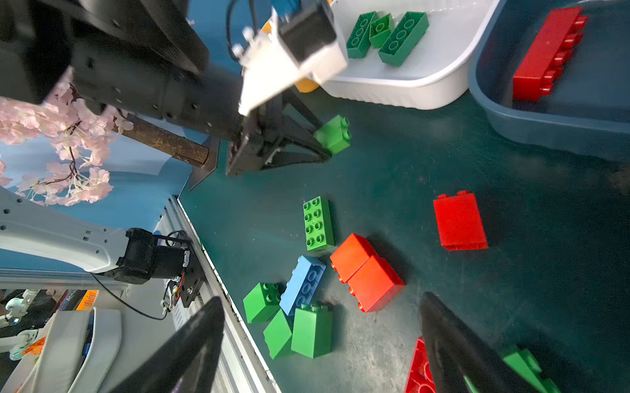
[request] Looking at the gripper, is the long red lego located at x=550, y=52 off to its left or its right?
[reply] I'm going with right.
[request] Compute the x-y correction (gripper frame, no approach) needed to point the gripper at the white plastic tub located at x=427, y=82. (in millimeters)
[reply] To line the gripper up with the white plastic tub located at x=427, y=82 in its own frame, it should move 108 millimeters right and 71 millimeters up.
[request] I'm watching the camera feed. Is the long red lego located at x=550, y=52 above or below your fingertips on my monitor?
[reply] The long red lego located at x=550, y=52 appears above the fingertips in the photo.
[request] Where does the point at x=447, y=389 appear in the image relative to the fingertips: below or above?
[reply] In the image, the point at x=447, y=389 is below the fingertips.
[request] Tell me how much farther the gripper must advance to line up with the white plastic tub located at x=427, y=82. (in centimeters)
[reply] That'd be 16.3 centimeters.
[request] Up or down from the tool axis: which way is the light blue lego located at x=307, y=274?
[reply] In gripper coordinates, pointing straight at the light blue lego located at x=307, y=274 requires the gripper to move down.
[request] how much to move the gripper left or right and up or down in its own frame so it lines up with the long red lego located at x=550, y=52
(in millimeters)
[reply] The in-plane displacement from the gripper axis to the long red lego located at x=550, y=52 amounts to 195 millimeters right and 94 millimeters up.
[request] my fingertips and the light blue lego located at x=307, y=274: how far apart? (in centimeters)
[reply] The fingertips are 18.1 centimeters from the light blue lego located at x=307, y=274.
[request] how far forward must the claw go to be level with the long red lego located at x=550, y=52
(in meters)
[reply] The long red lego located at x=550, y=52 is 0.142 meters ahead.
